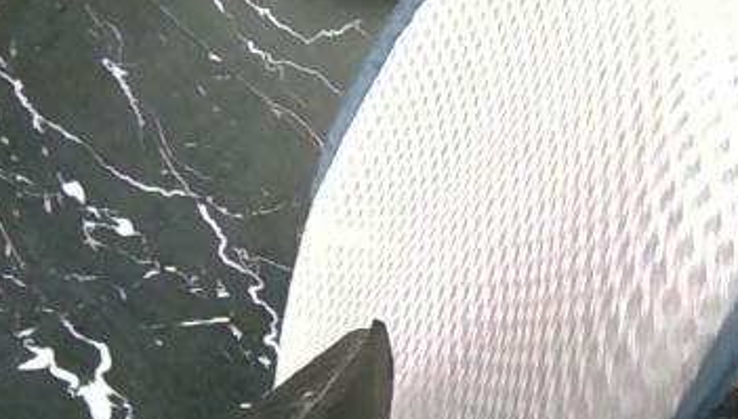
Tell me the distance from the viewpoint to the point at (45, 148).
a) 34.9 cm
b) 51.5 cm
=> a
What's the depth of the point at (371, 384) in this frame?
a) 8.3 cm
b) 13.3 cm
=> b
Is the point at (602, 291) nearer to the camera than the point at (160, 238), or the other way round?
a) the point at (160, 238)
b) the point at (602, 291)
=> b
